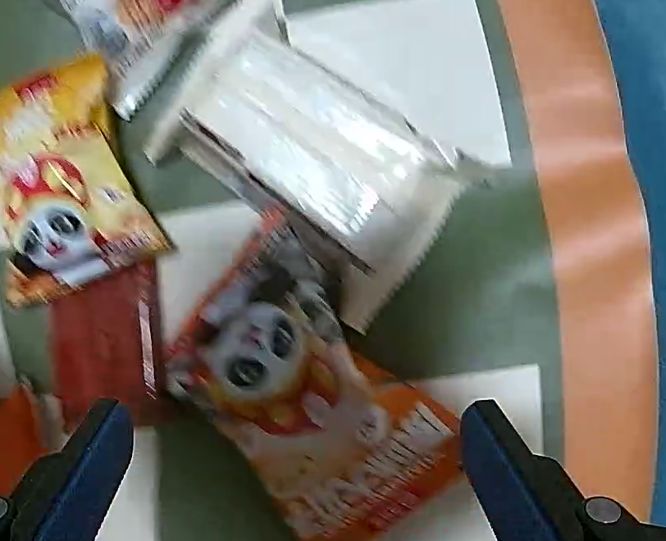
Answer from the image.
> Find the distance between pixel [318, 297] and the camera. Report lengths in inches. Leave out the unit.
6.7
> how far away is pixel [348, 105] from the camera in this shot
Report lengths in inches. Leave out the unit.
6.8
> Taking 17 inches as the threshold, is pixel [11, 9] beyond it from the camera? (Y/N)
N
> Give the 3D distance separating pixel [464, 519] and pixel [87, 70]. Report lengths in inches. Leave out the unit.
9.2
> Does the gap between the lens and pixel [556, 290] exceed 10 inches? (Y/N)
N
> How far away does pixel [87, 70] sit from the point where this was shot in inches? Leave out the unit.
7.0
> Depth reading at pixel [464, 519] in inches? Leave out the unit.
6.9
